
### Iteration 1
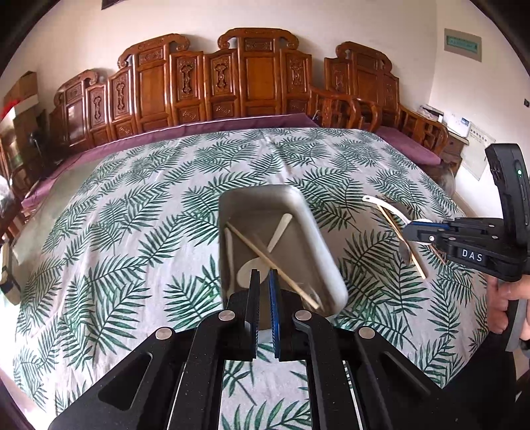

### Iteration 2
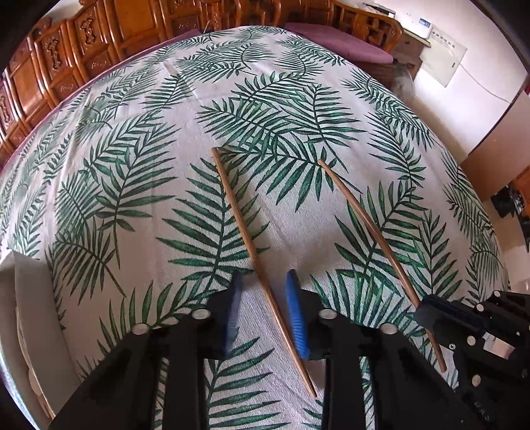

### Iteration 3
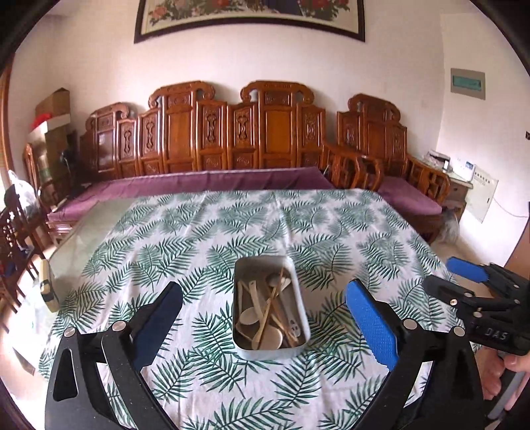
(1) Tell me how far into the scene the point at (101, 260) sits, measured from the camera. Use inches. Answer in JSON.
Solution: {"estimate_in": 17.7}
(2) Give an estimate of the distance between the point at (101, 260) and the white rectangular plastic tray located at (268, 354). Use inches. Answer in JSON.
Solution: {"estimate_in": 20.7}
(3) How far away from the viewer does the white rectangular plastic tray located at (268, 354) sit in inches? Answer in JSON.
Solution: {"estimate_in": 10.7}
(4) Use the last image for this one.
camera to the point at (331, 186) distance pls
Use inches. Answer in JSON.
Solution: {"estimate_in": 46.3}
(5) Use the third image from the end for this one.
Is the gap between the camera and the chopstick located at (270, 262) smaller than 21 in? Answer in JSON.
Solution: {"estimate": true}
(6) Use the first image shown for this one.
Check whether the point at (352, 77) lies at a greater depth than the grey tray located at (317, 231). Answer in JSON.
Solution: {"estimate": true}
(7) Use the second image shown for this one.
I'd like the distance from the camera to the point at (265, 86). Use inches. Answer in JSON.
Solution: {"estimate_in": 8.4}
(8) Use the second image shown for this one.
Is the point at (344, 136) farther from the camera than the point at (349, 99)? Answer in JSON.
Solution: {"estimate": false}
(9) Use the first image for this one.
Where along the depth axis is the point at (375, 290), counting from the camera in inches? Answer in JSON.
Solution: {"estimate_in": 9.4}
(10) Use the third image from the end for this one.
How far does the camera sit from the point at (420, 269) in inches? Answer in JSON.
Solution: {"estimate_in": 10.0}
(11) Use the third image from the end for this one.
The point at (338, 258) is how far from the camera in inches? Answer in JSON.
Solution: {"estimate_in": 11.0}
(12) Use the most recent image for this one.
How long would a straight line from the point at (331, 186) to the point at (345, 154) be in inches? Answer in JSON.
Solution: {"estimate_in": 8.9}
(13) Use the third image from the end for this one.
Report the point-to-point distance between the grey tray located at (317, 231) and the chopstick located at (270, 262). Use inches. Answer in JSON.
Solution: {"estimate_in": 2.8}
